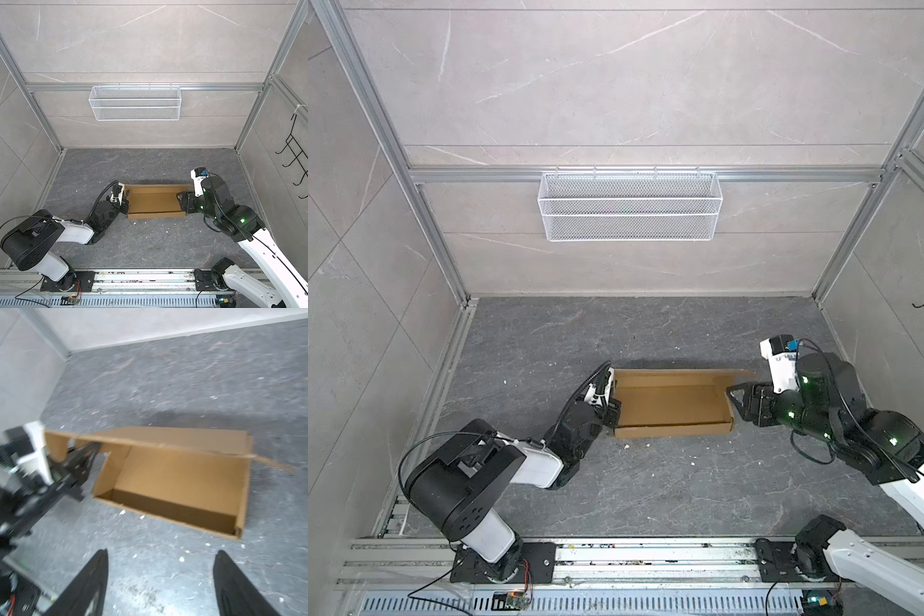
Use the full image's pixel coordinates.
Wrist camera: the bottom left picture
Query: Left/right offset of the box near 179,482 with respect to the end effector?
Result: right 41 mm
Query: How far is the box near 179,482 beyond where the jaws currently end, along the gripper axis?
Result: 258 mm
